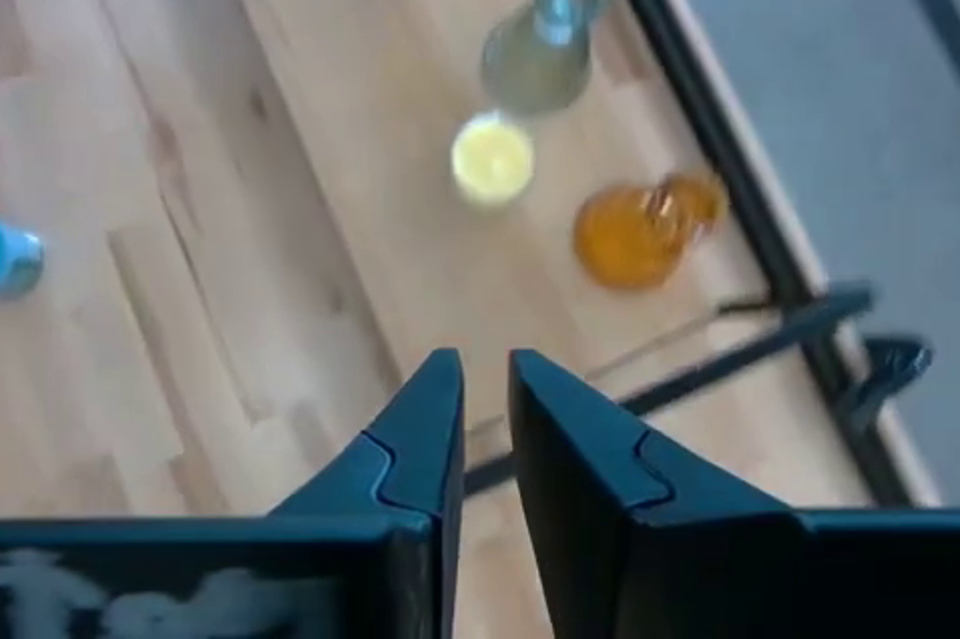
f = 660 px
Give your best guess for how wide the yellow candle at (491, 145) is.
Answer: About 4.6 centimeters
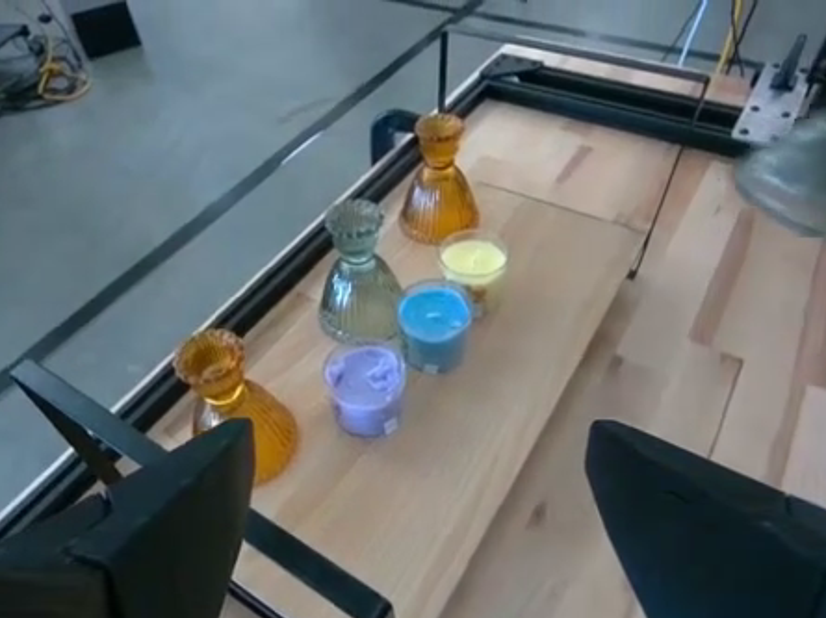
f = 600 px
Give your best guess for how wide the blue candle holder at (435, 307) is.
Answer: About 4.4 centimeters
